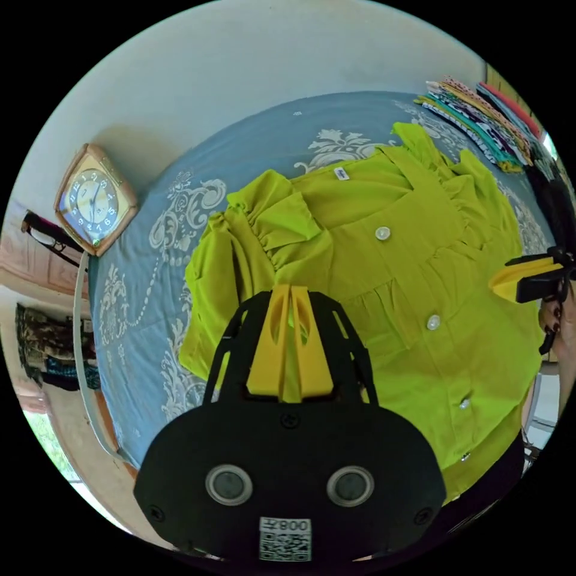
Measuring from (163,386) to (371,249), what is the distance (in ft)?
1.45

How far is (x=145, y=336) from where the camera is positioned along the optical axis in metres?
0.28

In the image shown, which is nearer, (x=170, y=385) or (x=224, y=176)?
(x=170, y=385)

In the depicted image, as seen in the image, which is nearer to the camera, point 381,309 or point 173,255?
point 381,309

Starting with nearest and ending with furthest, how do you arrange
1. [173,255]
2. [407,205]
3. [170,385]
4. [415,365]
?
[415,365] < [407,205] < [170,385] < [173,255]

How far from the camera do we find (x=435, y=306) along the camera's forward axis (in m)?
0.17

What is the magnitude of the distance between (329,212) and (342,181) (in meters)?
0.07

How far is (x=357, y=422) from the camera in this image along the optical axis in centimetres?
4.5

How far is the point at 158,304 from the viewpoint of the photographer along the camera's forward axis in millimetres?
286

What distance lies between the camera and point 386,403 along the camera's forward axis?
0.17 meters

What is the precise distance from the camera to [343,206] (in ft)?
0.74

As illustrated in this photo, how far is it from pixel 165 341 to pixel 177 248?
191 mm

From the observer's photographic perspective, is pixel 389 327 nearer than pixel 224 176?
Yes

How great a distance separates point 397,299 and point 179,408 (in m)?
0.41

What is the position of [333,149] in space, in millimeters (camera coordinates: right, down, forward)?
(86, -292, 262)

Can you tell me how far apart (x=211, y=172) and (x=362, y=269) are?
0.41 meters

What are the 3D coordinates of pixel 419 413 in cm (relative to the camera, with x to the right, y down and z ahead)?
(16.9, 15.9, 14.9)

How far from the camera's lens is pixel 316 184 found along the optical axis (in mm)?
240

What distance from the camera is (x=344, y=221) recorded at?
223 millimetres

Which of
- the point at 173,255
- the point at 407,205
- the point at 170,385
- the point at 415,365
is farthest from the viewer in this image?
the point at 173,255

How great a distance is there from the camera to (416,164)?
212 millimetres

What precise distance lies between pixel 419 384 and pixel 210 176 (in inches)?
22.16

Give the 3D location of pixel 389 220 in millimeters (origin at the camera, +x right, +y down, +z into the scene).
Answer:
(142, -106, 207)
